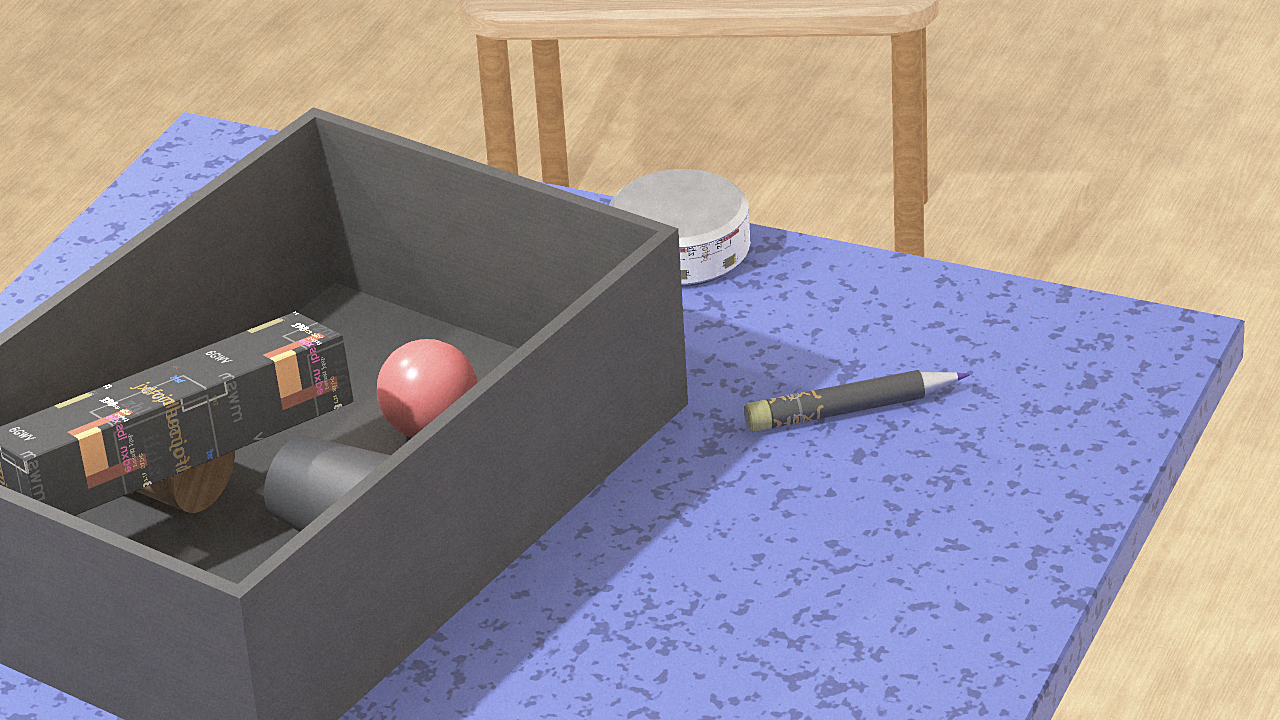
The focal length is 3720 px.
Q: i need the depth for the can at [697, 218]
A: 2.22m
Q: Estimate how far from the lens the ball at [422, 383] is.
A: 2.07m
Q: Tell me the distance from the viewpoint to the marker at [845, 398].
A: 2.10m
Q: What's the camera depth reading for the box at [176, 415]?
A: 1.98m
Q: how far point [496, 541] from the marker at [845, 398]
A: 0.23m
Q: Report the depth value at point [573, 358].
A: 2.01m
